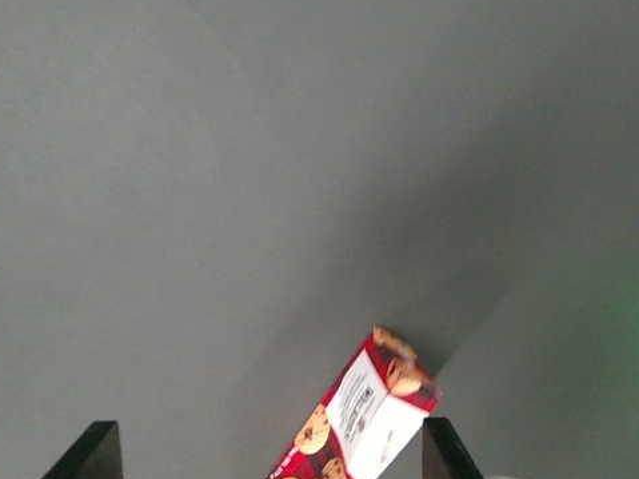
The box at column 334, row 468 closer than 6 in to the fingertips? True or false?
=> False
